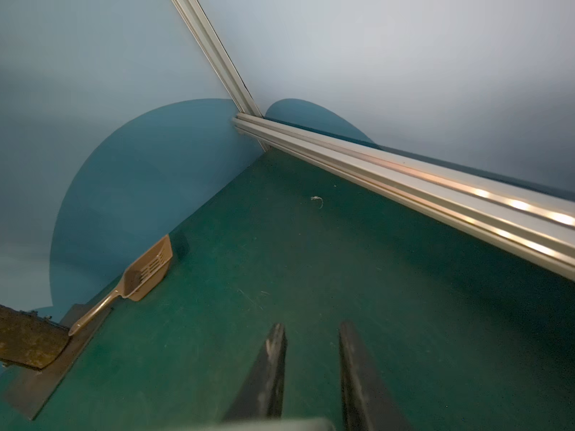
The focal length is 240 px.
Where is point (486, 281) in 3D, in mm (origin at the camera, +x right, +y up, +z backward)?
(180, -56, -207)

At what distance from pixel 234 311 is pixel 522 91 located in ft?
1.15

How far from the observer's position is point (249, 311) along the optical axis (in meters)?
0.32

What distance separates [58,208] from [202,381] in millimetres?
437

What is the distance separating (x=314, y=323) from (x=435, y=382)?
0.12 meters

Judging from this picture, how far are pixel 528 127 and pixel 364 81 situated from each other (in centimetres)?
15.8

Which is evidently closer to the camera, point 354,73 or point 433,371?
point 433,371

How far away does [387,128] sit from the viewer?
0.28 metres

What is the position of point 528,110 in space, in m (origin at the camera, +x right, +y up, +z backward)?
(0.173, 0.070, -0.156)

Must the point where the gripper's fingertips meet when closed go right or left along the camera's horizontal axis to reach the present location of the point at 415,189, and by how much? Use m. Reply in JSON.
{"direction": "right", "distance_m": 0.106}

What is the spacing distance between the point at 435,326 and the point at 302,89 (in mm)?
337

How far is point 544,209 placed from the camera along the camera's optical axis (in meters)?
0.14

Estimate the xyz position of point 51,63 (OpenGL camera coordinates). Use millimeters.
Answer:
(-384, 232, -418)

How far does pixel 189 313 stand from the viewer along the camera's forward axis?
0.37 metres

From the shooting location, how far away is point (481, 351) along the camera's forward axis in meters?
0.18

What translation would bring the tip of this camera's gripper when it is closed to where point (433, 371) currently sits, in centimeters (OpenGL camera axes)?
(10.8, -7.0, -9.1)

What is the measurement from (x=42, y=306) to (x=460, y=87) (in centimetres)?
77.2

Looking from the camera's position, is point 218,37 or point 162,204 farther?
point 162,204

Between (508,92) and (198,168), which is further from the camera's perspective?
(198,168)

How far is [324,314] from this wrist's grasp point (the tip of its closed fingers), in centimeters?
17.7

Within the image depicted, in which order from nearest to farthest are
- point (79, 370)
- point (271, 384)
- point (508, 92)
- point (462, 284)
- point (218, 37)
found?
1. point (271, 384)
2. point (508, 92)
3. point (462, 284)
4. point (79, 370)
5. point (218, 37)

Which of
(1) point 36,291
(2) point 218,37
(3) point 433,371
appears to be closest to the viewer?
(3) point 433,371

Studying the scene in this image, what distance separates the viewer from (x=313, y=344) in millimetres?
250

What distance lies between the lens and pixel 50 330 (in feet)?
1.43

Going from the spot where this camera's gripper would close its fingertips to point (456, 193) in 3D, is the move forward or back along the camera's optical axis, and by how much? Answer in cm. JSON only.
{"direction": "forward", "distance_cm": 8.4}

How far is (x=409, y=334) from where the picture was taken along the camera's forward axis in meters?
0.21

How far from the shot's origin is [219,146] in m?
0.58
